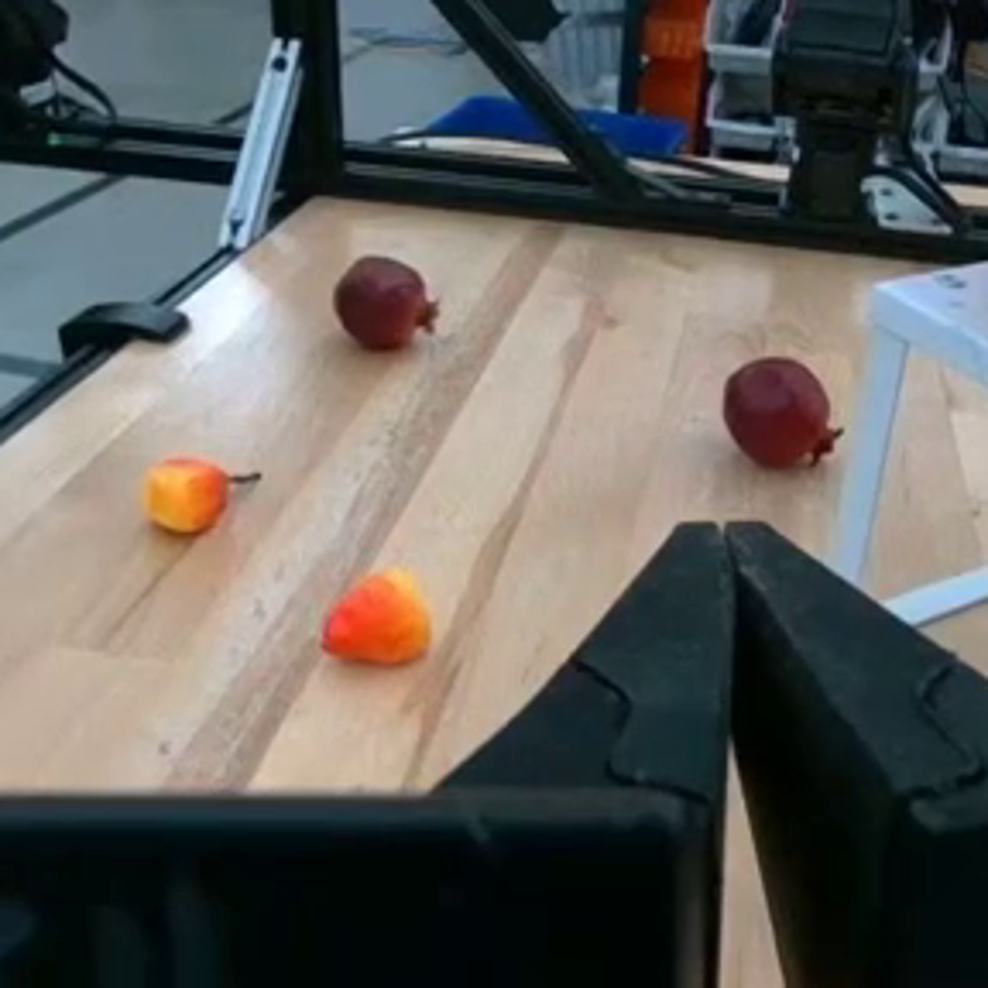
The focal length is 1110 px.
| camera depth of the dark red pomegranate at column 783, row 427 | 48.4 centimetres. |
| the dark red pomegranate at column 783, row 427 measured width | 4.4 centimetres. |
